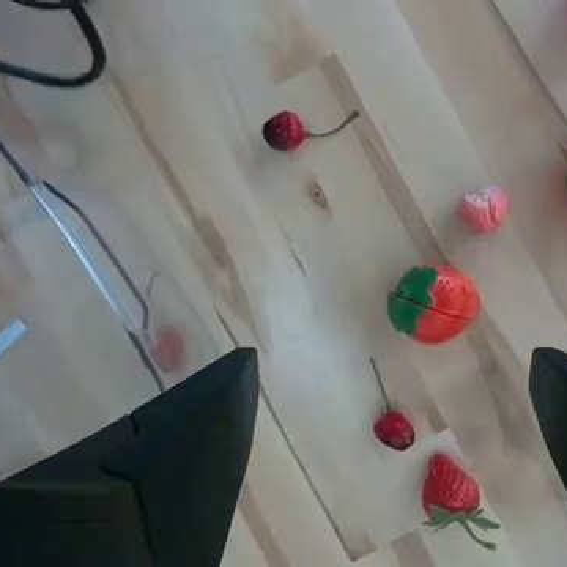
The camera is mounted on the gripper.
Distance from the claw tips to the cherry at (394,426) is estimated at 18.5 cm.
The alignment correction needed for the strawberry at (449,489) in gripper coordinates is 3.8 cm right and 14.5 cm down.
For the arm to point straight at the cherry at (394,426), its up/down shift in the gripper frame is 11.9 cm down.
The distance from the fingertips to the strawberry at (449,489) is 19.4 cm.
